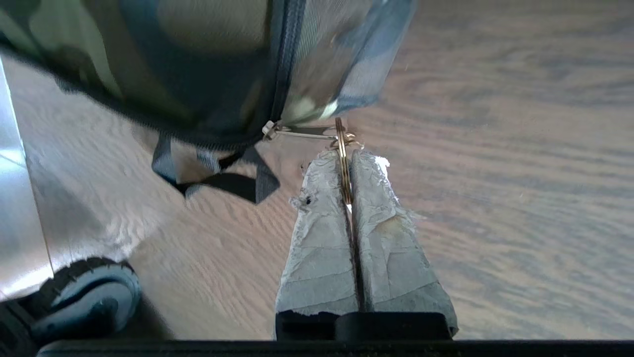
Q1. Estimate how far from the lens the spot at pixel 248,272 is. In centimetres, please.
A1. Roughly 40.9 cm.

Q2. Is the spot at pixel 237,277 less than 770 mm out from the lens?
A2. yes

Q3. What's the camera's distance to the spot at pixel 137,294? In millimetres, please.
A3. The depth is 575 mm.

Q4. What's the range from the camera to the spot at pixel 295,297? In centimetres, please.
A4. Around 7.3 cm.

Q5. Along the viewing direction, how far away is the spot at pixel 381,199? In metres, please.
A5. Maybe 0.096 m.

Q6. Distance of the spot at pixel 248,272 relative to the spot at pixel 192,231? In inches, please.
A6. My estimate is 4.2 in.

